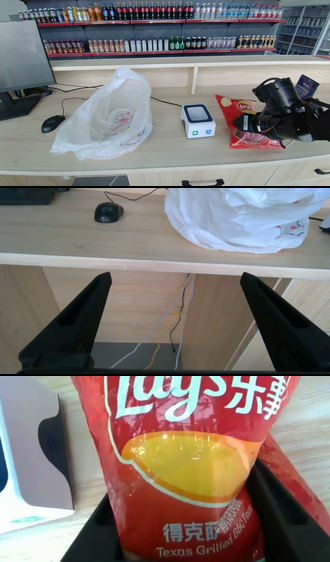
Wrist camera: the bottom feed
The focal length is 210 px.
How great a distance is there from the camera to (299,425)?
151 millimetres

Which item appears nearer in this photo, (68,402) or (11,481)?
(11,481)

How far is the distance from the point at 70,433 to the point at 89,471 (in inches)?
1.44

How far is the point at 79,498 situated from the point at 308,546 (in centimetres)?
15.7

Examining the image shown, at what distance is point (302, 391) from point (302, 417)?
0.068 feet

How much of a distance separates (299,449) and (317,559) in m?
0.114

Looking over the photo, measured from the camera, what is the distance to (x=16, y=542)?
0.576 ft

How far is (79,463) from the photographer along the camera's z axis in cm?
17.3

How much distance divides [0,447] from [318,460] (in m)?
0.209

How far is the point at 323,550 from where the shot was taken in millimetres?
62

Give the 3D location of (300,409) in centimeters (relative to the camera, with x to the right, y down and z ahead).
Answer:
(10.5, -4.6, 15.2)

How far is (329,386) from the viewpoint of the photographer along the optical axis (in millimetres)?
149

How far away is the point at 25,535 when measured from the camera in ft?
0.574

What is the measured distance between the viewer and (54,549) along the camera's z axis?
17.0cm

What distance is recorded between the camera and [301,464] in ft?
0.488

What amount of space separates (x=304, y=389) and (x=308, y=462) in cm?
5.7

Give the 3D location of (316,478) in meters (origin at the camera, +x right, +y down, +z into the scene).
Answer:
(0.114, 0.007, 0.146)

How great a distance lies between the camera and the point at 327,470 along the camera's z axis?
14.5 centimetres

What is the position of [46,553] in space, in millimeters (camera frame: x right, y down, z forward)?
(-95, 68, 171)

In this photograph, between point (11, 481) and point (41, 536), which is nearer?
point (11, 481)
